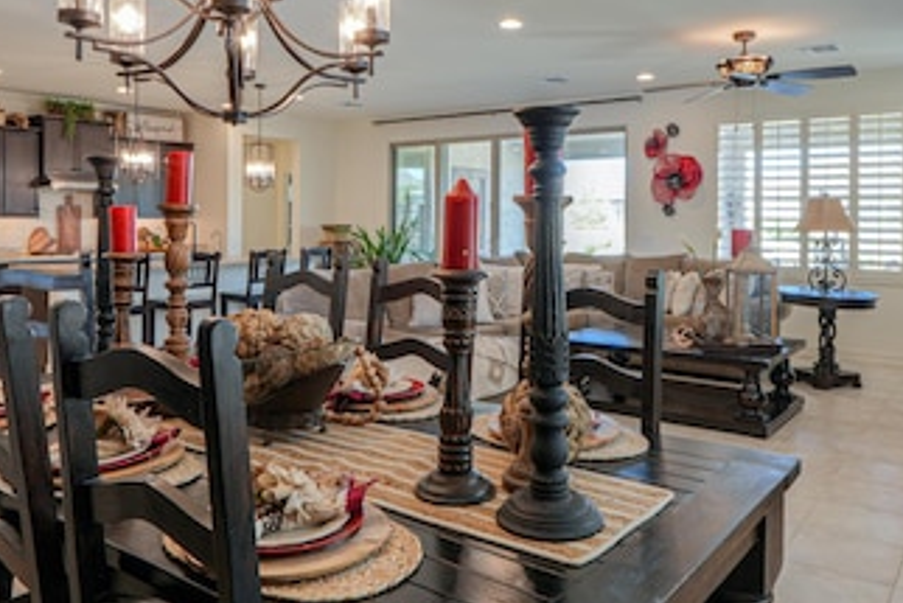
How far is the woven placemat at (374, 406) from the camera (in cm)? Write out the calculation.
Opposite edges: (326, 409), (438, 406)
Physical span: about 29.1 cm
Span in pixels = sqrt((438 - 326)^2 + (409 - 406)^2) = 112 px
Focal length: about 770 px
Distance = focal length * physical span / span in pixels = 770 * 29.1 / 112 = 200.1 cm
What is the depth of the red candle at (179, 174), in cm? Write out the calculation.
Opposite edges: (179, 147), (176, 208)
Physical span: about 16.0 cm
Span in pixels = sqrt((179 - 176)^2 + (208 - 147)^2) = 61 px
Distance = focal length * physical span / span in pixels = 770 * 16.0 / 61 = 202.0 cm
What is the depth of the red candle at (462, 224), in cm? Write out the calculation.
Opposite edges: (461, 176), (459, 272)
Physical span: about 16.6 cm
Span in pixels = sqrt((461 - 459)^2 + (272 - 176)^2) = 96 px
Distance = focal length * physical span / span in pixels = 770 * 16.6 / 96 = 133.1 cm
